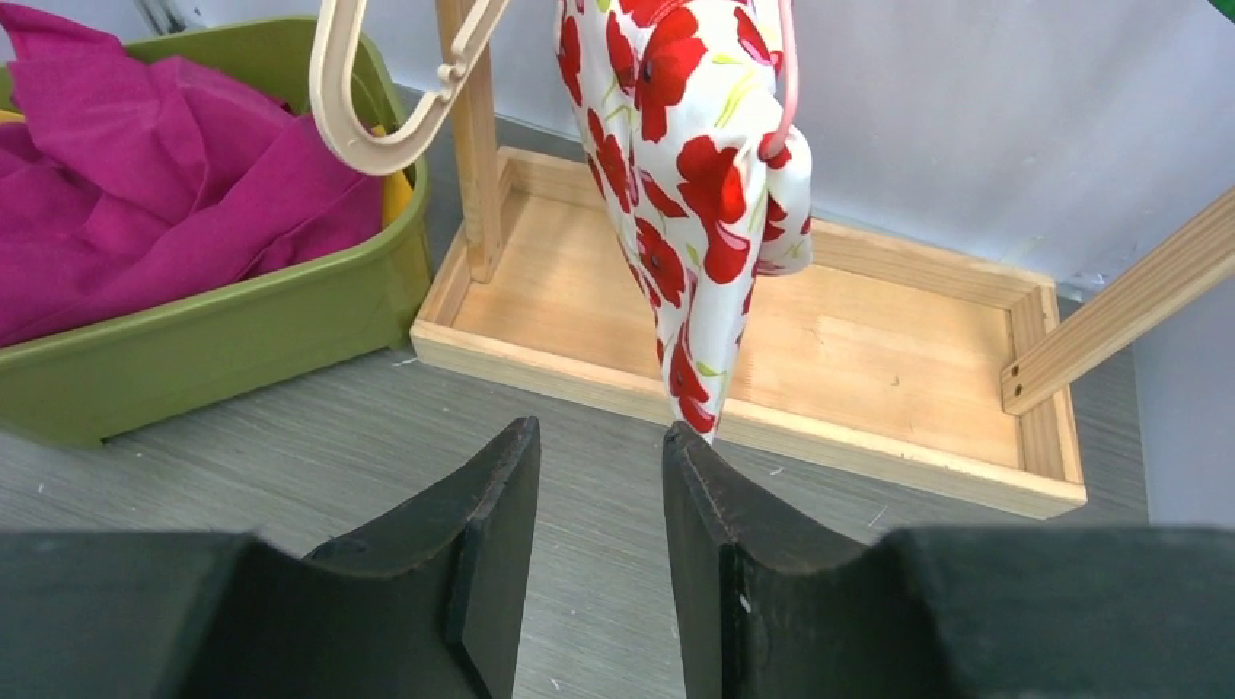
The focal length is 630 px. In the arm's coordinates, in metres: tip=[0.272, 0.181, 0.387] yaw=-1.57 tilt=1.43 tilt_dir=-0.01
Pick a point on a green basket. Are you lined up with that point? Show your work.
Green basket: at (96, 379)
Going straight down, the gripper lands at: (570, 648)
Error right in the image ≈ -0.323 m
Error up in the image ≈ 0.144 m
Image right, in the arm's axes = (cos(yaw), sin(yaw)) = (cos(-1.57), sin(-1.57)) = (0.001, -1.000)
Image up, in the arm's axes = (-sin(yaw), cos(yaw)) = (1.000, 0.001)
Move = error right * image right + error up * image up = -0.323 * (0.001, -1.000) + 0.144 * (1.000, 0.001) = (0.144, 0.323) m
Target = tip + move = (0.272, 0.181) + (0.144, 0.323) = (0.416, 0.504) m
Distance to move = sqrt(0.144^2 + 0.323^2) = 0.354 m
Lined up (within 0.02 m)? 0.354 >= 0.02, so no
